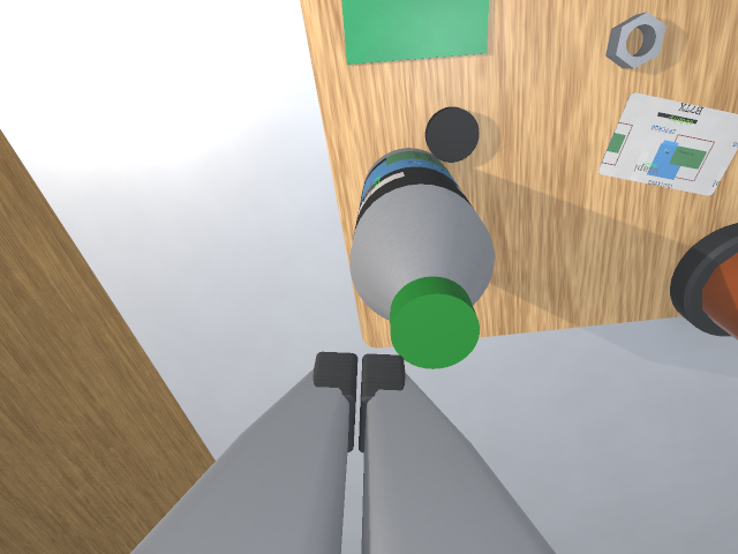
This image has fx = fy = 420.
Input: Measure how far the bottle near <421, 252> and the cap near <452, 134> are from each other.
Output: 14.9 centimeters.
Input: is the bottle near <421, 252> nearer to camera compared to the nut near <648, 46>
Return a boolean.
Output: True
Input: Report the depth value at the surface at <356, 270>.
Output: 18.6 centimeters.
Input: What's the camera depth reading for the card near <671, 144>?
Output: 28.6 centimeters.
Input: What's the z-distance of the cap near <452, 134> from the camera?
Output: 27.6 centimeters.
